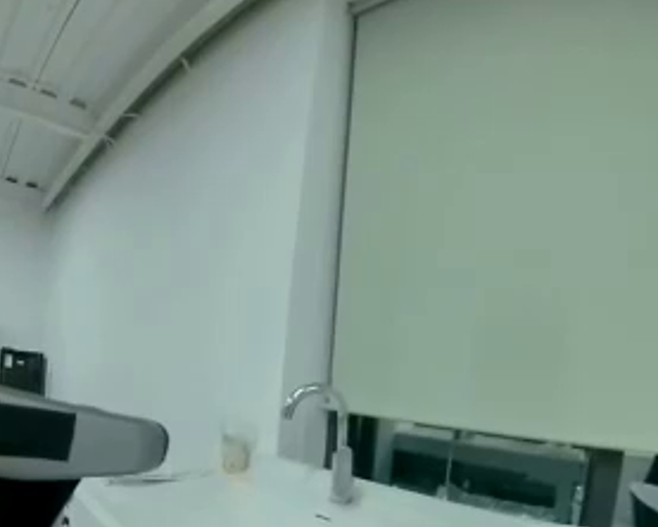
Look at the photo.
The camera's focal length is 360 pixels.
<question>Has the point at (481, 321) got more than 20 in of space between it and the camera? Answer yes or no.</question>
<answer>Yes</answer>
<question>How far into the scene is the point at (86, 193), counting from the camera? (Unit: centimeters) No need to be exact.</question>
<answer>235 cm</answer>
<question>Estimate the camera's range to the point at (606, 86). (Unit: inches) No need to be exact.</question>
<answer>30 in</answer>
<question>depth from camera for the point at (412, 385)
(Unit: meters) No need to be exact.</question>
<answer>0.85 m</answer>
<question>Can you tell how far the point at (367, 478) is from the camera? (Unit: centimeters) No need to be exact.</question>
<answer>112 cm</answer>
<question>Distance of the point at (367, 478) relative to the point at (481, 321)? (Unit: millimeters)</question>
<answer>743 mm</answer>
